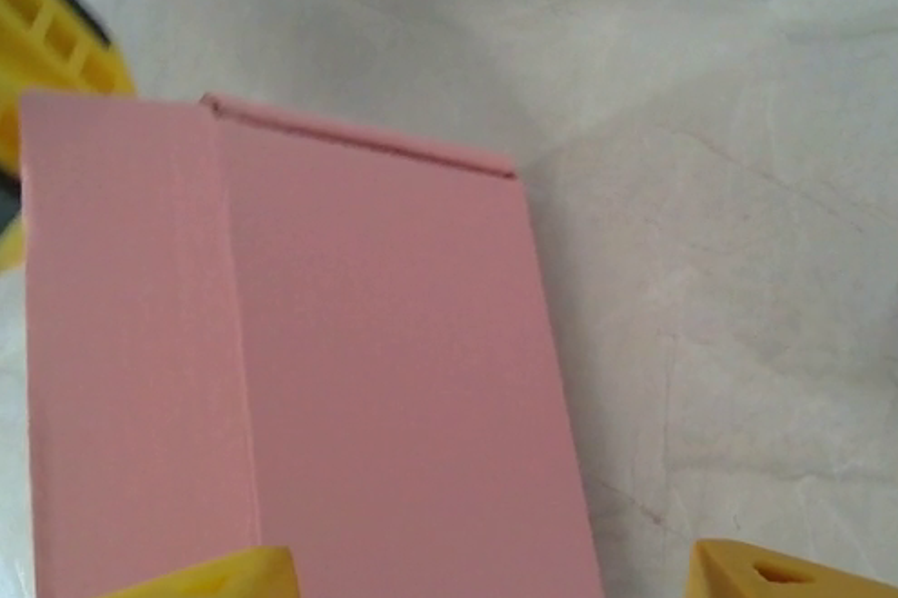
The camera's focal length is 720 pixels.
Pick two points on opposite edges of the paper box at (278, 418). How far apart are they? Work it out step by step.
Real span ≈ 13.7 cm
Edge pixels: (32, 425), (565, 410)
Span in pixels = √((565 - 32)² + (425 - 410)²) = 533 px
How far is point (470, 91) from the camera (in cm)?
26.8
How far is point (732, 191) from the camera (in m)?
0.233
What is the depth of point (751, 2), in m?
0.242
